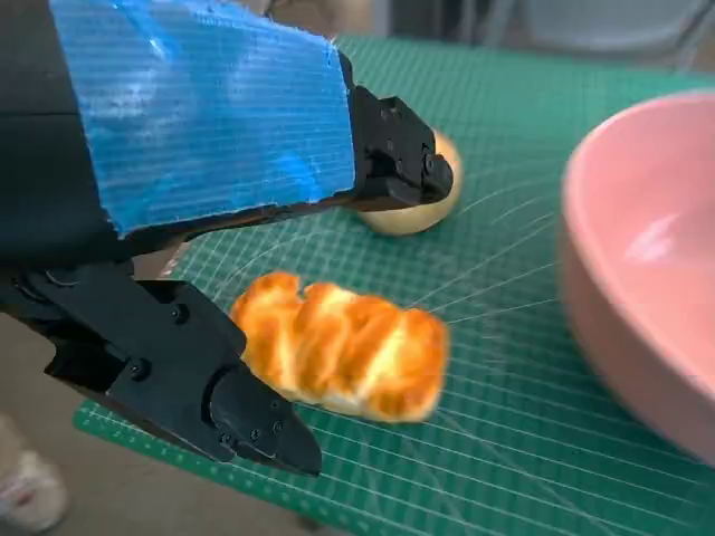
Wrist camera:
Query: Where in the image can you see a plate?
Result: No plate in view, so I can't say.
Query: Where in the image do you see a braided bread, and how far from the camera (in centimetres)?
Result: (341, 347), 19.5 cm
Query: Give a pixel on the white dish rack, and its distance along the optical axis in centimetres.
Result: There isn't a white dish rack in this view.
